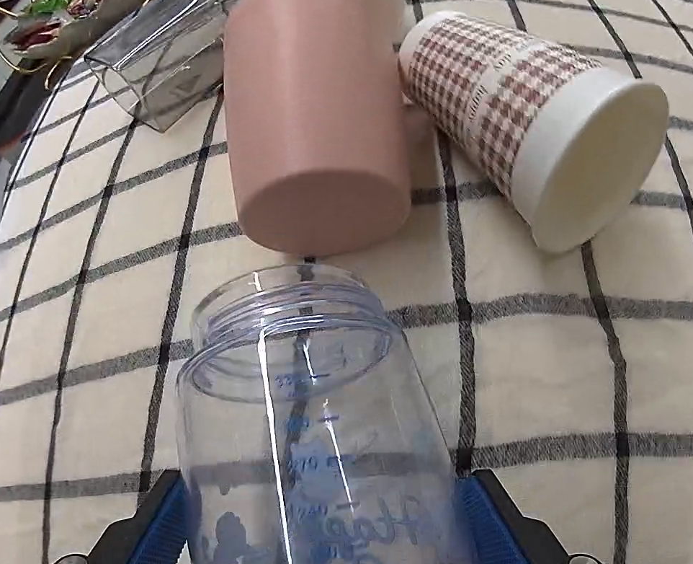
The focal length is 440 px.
In camera coordinates, the surface at (96, 278) has a depth of 7.7 inches.
Of the pink cup at (314, 112) and the surface at (269, 260), the camera is farther from the surface at (269, 260).
Looking through the camera, the surface at (555, 259) is about 6.1 inches away.
The estimated depth of the surface at (225, 226) from the camera is 7.5 inches.
In this image, the depth of the surface at (9, 124) is roughly 19.9 inches.
In camera coordinates, the surface at (75, 445) has a depth of 6.2 inches.
